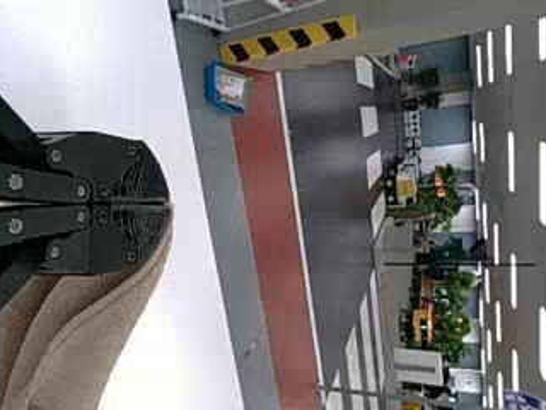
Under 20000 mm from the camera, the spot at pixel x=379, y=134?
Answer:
yes
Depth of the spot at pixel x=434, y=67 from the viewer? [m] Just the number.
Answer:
13.265
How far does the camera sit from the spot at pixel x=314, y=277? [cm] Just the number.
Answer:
354.8
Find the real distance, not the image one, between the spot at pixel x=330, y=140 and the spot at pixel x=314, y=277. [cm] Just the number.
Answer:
172.0
